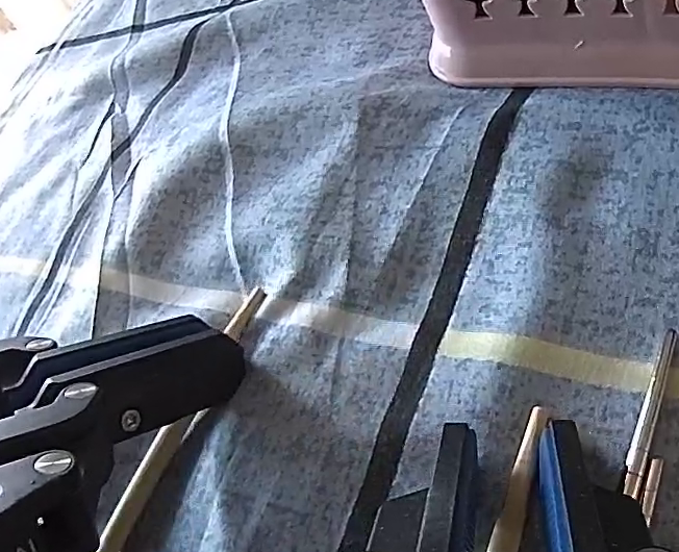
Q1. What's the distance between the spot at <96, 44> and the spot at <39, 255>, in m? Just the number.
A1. 0.170

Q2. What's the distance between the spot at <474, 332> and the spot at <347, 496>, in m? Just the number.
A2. 0.047

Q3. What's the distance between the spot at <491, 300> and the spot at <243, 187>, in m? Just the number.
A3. 0.097

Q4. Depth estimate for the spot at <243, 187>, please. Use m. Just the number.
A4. 0.206

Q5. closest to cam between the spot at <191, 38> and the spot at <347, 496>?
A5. spot at <347, 496>

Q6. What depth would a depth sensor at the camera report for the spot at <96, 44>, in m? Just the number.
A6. 0.354

